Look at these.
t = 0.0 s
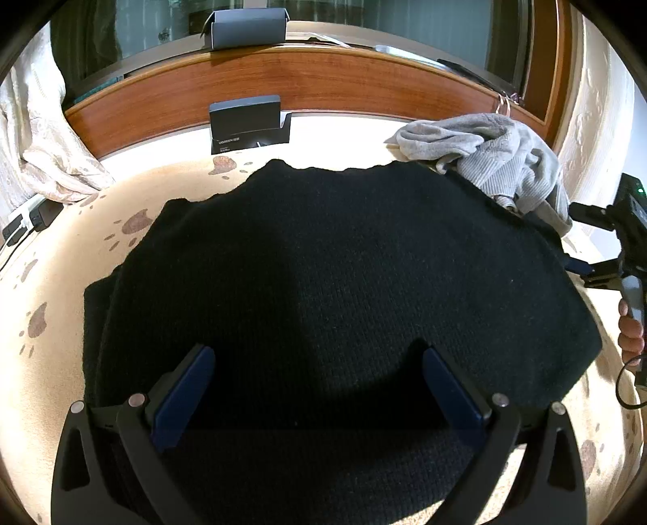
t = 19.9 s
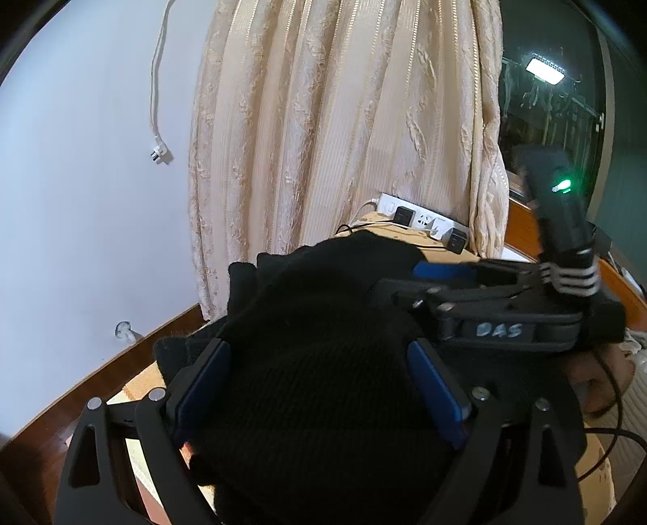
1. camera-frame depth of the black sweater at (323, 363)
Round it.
4 in
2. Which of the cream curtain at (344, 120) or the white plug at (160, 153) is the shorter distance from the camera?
the cream curtain
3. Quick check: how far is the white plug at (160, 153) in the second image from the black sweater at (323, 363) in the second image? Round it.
32 in
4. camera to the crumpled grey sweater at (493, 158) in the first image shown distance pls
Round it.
9 in
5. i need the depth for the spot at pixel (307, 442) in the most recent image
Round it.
3 in
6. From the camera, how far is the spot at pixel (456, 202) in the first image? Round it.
9 in
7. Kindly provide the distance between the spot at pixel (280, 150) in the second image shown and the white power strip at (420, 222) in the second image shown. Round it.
16 in
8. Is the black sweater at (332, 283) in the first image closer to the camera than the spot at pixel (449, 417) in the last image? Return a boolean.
false
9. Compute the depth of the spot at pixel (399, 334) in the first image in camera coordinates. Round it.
5 in
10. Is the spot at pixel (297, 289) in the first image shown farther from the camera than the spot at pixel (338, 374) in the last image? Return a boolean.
true
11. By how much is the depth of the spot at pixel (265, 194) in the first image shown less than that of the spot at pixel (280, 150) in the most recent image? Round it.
17 in
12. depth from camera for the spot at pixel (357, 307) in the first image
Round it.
5 in
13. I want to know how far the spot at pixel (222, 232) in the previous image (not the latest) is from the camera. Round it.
6 in
